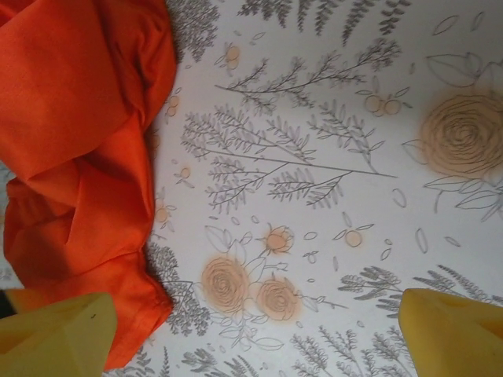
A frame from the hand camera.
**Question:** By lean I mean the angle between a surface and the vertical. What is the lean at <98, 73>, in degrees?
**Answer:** around 1°

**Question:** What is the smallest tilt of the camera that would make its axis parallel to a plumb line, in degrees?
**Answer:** around 29°

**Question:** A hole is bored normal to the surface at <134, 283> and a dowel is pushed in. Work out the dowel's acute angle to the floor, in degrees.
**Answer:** around 71°

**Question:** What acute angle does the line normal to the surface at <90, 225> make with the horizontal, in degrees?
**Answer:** around 33°

